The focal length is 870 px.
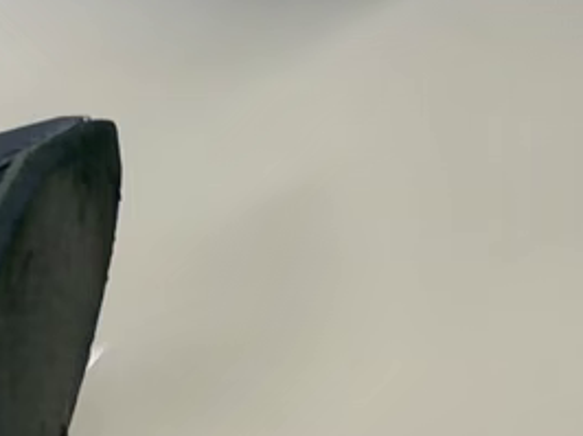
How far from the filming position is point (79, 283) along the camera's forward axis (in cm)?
8.5

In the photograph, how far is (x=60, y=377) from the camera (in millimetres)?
79

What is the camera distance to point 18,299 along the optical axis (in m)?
0.068

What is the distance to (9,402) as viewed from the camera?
0.067 meters

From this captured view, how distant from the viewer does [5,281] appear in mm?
66

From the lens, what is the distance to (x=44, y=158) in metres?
0.076
